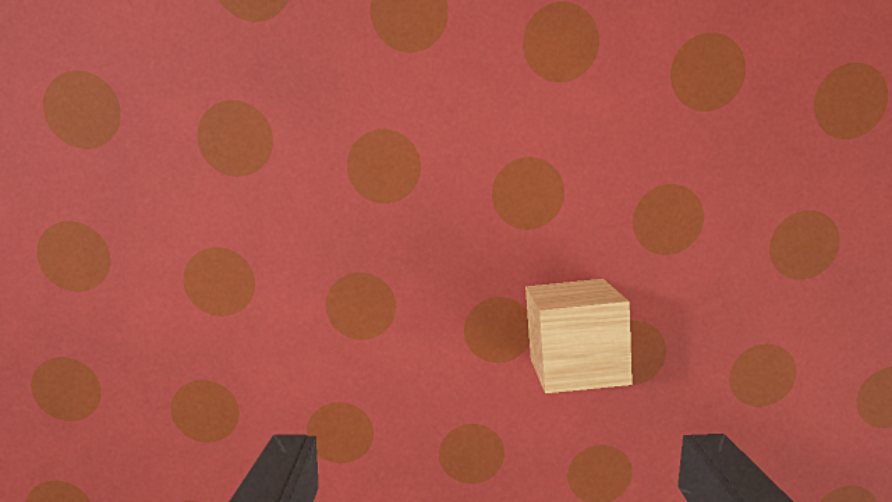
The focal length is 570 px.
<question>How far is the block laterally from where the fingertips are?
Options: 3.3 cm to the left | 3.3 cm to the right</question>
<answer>3.3 cm to the right</answer>
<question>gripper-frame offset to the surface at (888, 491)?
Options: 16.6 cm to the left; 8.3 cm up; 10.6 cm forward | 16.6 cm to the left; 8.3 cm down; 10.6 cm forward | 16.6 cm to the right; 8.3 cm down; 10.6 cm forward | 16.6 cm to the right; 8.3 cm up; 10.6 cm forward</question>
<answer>16.6 cm to the right; 8.3 cm down; 10.6 cm forward</answer>
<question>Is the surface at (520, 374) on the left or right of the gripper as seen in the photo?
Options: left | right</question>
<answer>right</answer>
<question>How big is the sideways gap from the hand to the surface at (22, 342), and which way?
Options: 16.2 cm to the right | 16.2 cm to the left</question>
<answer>16.2 cm to the left</answer>
